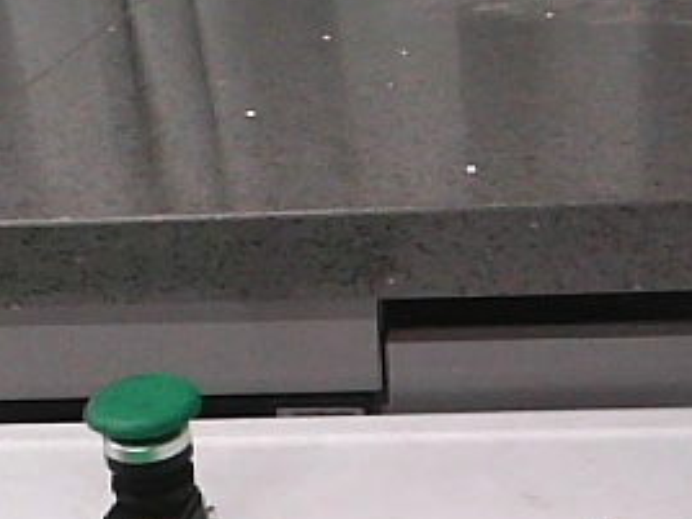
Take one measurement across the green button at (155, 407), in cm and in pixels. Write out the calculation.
Real size ≈ 3.7 cm
Endpoints: (86, 407), (197, 407)
Size in the image = 197 − 86 = 111 px
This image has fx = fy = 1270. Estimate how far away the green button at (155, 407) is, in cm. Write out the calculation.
Depth = focal length × real size / size in the image = 1270 × 3.7 / 111 = 42.3 cm
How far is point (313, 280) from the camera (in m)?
0.526
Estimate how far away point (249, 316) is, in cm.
55.3
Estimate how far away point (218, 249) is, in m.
0.524
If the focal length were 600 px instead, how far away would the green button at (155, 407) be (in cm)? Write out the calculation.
Depth = focal length × real size / size in the image = 600 × 3.7 / 111 = 20.0 cm
